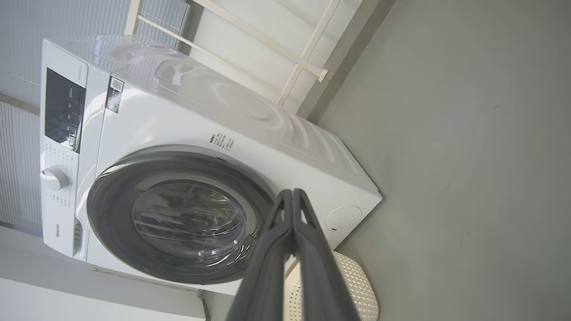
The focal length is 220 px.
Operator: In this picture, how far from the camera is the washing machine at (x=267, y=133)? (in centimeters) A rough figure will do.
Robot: 53
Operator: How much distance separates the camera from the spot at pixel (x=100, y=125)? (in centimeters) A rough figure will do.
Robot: 41
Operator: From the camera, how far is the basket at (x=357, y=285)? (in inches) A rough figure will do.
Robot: 18
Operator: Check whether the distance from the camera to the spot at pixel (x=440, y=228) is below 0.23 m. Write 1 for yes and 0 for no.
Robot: 0
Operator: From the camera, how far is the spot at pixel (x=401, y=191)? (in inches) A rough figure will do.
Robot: 23
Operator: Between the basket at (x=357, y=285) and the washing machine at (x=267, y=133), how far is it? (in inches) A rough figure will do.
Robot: 15
